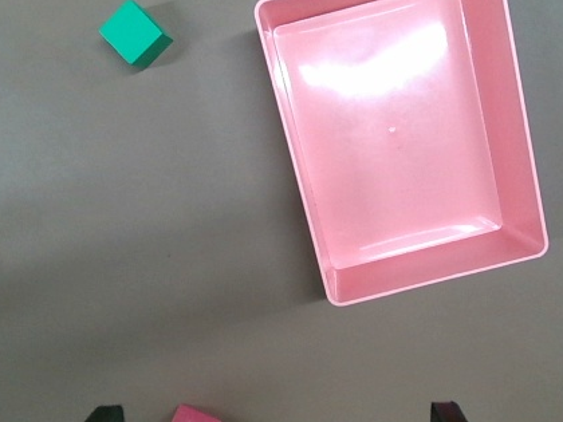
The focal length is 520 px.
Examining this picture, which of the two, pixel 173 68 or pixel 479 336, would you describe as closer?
pixel 173 68

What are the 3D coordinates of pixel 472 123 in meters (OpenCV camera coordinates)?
(0.227, -0.103, 0.604)

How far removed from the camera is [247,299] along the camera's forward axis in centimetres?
65.7

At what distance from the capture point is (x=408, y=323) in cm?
65.4

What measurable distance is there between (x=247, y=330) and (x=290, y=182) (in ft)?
0.648

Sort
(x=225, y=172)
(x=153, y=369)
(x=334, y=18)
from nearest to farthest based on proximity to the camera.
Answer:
1. (x=334, y=18)
2. (x=225, y=172)
3. (x=153, y=369)

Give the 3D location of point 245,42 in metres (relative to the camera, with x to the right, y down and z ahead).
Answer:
(-0.040, -0.193, 0.602)

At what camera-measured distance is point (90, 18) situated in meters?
0.605

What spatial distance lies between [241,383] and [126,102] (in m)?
0.381

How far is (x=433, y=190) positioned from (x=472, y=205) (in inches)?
2.05

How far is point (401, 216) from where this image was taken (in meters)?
0.629

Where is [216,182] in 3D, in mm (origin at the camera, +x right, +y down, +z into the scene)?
(-77, -34, 632)

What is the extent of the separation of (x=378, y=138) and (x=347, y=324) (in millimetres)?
238

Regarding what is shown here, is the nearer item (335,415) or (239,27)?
(239,27)

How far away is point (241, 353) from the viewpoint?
67.0 centimetres

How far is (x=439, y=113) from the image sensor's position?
60.4cm

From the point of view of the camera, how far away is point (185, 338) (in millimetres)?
669

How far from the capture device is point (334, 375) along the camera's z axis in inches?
26.42

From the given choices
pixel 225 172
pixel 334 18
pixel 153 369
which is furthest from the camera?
pixel 153 369

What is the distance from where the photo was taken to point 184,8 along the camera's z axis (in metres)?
0.598

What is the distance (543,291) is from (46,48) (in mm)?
669

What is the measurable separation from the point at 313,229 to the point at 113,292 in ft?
0.934

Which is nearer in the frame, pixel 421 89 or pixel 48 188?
pixel 421 89
